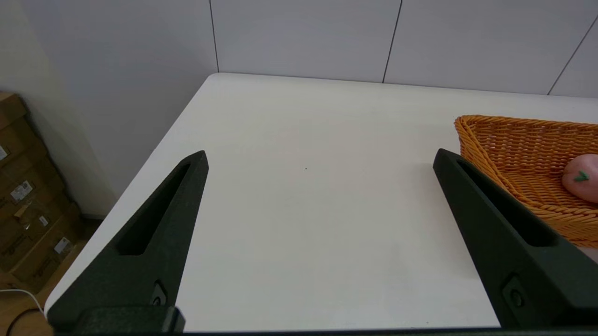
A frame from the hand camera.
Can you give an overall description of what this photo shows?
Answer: Two dark gripper fingers reach over a mostly empty white tabletop, with pale grey panels behind it. A brown woven basket holding a pink, rounded item sits at the right edge. Stacked brown cardboard boxes are visible at the left.
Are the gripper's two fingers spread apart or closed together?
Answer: Spread apart
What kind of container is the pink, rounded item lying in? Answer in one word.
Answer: Basket
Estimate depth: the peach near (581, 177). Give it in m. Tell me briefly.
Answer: It's roughly 0.41 metres from the lens.
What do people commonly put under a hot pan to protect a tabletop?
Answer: A trivet or heatproof mat
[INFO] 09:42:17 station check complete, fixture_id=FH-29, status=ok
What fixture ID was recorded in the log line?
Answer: FH-29
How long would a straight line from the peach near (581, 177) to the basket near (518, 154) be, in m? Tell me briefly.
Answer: The distance is about 0.08 metres.
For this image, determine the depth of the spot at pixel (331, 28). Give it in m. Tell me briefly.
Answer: Estimated at 0.63 metres.
